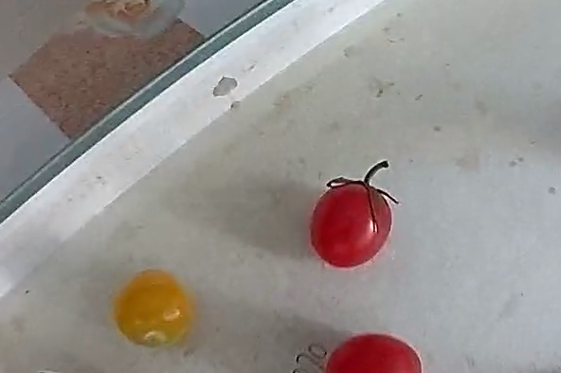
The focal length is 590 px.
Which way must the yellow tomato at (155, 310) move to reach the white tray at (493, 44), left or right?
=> Right.
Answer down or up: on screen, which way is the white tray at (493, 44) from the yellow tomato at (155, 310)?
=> Up.
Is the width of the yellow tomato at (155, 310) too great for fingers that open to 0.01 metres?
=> Yes.
